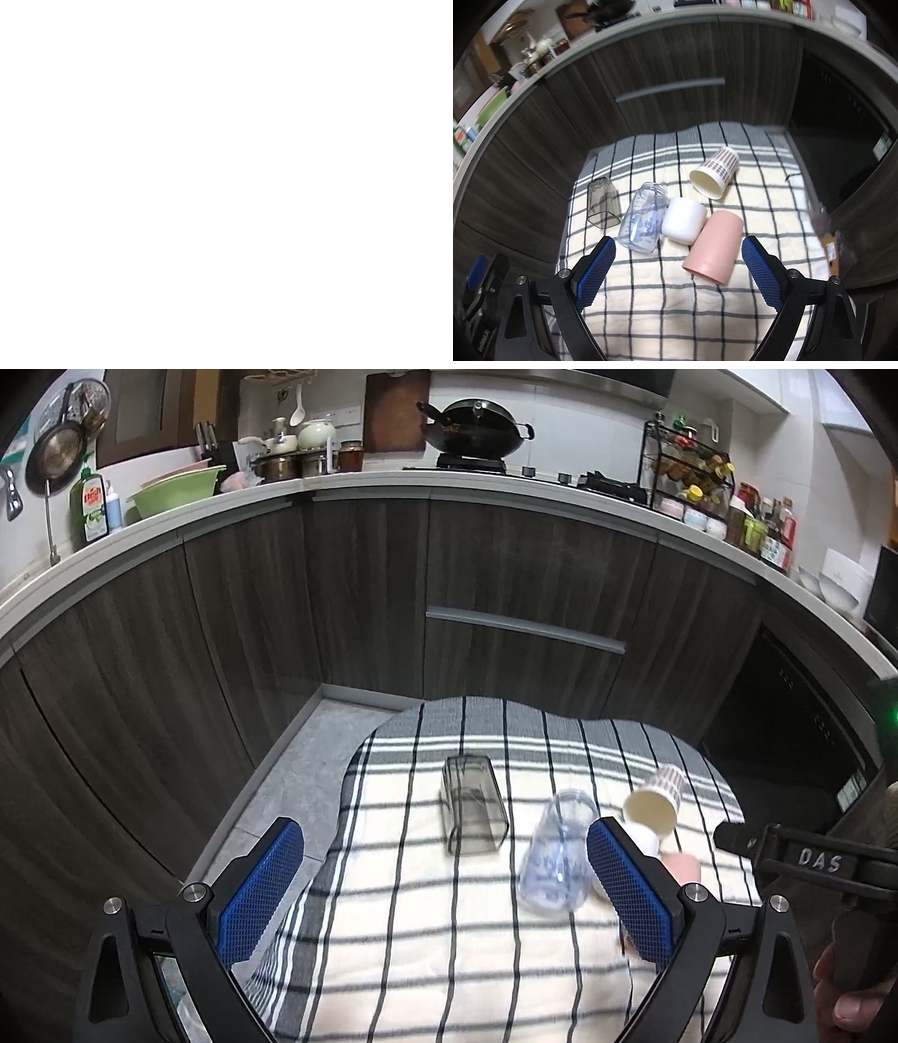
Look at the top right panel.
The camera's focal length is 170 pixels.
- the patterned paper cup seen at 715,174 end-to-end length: 109 millimetres.
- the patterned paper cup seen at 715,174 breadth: 62 millimetres.
